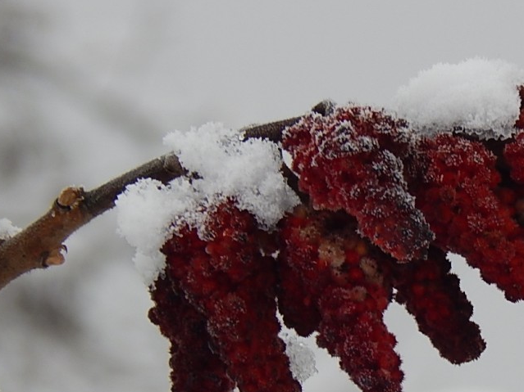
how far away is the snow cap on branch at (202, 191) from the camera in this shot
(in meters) 0.309 m
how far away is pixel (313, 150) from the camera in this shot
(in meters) 0.295 m
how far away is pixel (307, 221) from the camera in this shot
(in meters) 0.305 m
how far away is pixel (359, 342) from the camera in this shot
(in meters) 0.296 m
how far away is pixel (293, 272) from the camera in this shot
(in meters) 0.309 m
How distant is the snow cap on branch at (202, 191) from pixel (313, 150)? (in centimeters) 3.1 cm
